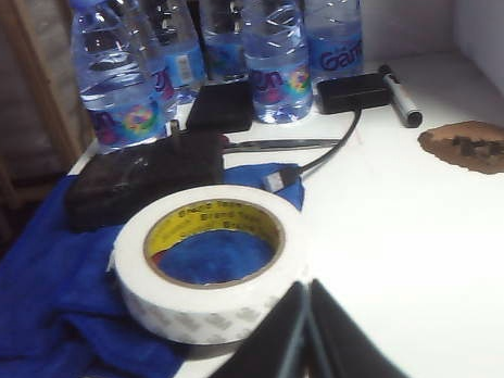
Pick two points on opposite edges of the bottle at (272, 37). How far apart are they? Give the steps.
Actual size ≈ 6.0 cm
Opposite edges: (244, 42), (303, 32)
Size in pixels = √((303 - 244)² + (42 - 32)²) = 60 px
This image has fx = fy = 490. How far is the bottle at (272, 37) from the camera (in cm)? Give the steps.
Depth = focal length × actual size / size in pixels = 490 × 6.0 / 60 = 49.0 cm
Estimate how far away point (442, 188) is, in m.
0.391
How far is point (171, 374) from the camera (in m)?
0.274
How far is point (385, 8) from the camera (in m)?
0.612
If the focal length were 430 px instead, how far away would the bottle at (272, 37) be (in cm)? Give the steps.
Depth = focal length × actual size / size in pixels = 430 × 6.0 / 60 = 43.0 cm
